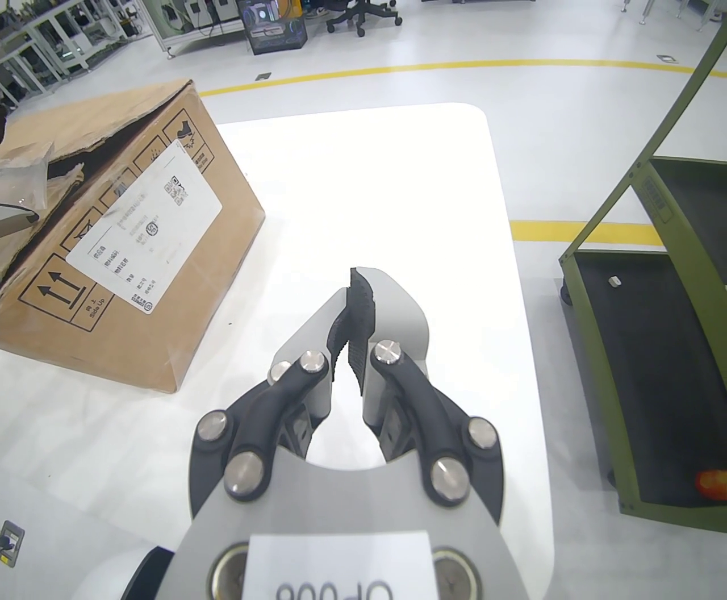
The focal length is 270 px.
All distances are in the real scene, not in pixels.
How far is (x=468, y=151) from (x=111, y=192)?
1.284 feet

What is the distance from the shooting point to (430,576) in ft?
0.139

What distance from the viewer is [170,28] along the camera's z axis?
2493mm

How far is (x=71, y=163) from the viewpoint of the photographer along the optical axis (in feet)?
0.581

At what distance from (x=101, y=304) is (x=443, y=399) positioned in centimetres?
23.6

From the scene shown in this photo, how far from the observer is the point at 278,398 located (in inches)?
2.88

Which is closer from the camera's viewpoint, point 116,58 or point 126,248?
point 126,248

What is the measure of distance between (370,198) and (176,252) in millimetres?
224

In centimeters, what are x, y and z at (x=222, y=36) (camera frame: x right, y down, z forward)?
(-140.4, -267.7, 272.6)

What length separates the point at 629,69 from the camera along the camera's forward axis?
5.020 feet

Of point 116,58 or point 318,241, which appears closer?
point 318,241

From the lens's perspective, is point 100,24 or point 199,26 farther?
point 100,24

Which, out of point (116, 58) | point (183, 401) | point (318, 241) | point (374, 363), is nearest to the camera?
point (374, 363)

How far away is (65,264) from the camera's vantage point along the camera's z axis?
0.163 m

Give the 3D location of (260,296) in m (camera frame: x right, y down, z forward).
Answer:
(-0.103, 0.010, 0.298)

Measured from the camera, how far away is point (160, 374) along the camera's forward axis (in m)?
0.242

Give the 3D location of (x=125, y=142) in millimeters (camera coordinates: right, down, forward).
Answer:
(-175, -111, 198)

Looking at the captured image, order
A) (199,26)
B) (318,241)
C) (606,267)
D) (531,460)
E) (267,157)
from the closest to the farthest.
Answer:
(531,460)
(318,241)
(267,157)
(606,267)
(199,26)

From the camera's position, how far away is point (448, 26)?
6.923 ft

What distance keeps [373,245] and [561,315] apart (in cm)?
84.0

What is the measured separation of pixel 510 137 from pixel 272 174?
1.387 meters

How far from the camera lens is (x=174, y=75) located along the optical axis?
2383 millimetres

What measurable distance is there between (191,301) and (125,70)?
4237 millimetres
